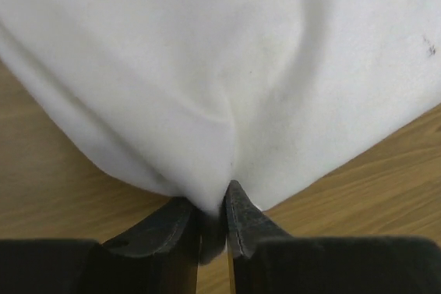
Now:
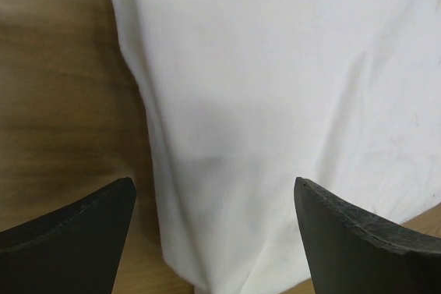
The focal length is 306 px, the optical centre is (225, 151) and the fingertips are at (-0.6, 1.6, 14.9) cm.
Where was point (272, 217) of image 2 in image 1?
[229, 86]
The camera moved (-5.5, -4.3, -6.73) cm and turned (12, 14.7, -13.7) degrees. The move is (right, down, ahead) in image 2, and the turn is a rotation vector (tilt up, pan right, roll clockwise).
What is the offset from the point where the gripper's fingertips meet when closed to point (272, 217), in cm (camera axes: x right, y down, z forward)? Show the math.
Match in image 1: (229, 86)
Lens distortion: small
Corrected for the turn = (229, 86) rotated by (-12, -14.7, 13.7) degrees = (158, 143)
Disparity in x = 158 - 272 = -114 px
Pixels from centre = 158 - 225 = -67 px
Depth = (focal length * move right - pixels from centre * move ahead) / disparity = (306 * (-5.5) - (-67) * (-6.73)) / (-114) = (-1683 - 450.91) / (-114) = -2133.91 / (-114) = 18.7 cm
Right of the camera = (x - centre x) * depth / focal length = (272 - 225) * 18.7 / 306 = 2.9 cm
Down from the camera = (y - centre y) * depth / focal length = (217 - 151) * 18.7 / 306 = 4.0 cm
From the fingertips = (right, down, depth) - fingertips = (2.9, 4.0, 18.7) - (-0.6, 1.6, 14.9) = (3.5, 2.4, 3.8) cm
Between the fingers? no
